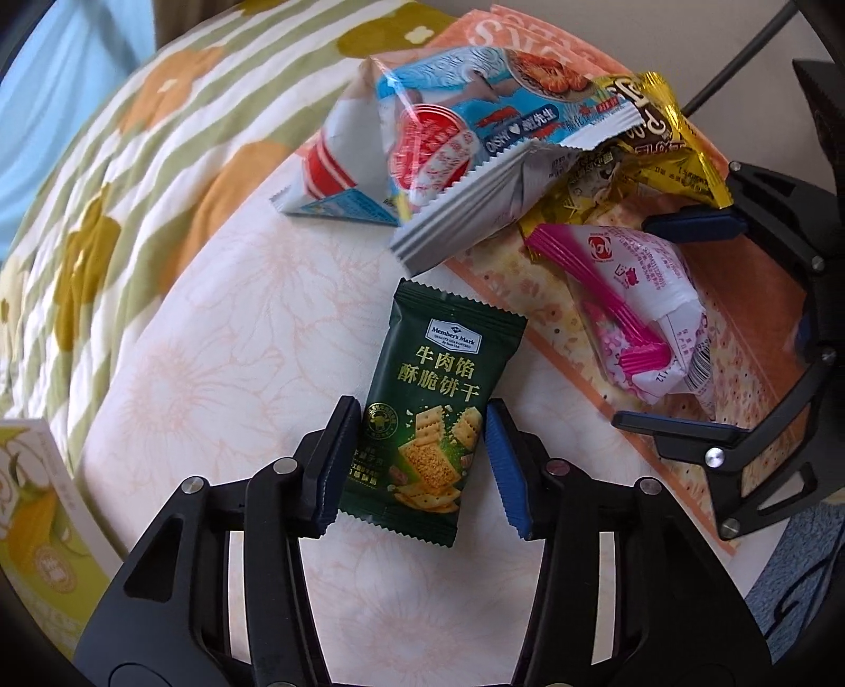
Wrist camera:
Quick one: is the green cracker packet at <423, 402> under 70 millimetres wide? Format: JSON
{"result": true}
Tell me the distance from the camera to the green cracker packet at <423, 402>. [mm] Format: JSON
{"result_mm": 106}
